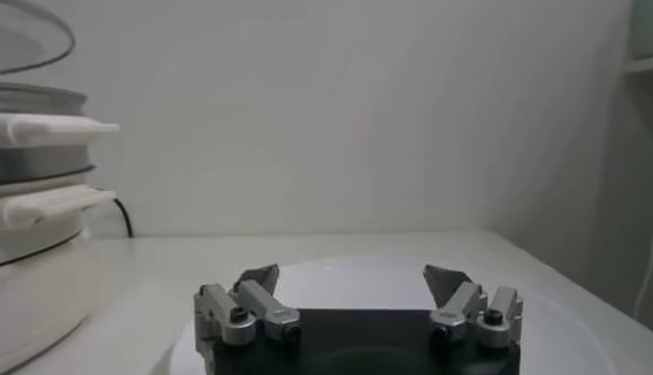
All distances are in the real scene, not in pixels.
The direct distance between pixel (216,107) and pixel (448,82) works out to 390 millimeters.
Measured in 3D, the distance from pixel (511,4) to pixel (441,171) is 297 millimeters.
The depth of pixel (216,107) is 647 millimeters.
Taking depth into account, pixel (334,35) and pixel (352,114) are 129 millimeters apart.
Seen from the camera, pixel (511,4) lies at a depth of 626 millimeters.
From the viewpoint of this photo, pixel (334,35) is 629 millimeters away.
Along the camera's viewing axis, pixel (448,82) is 645 millimeters out.
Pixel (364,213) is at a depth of 681 millimeters.
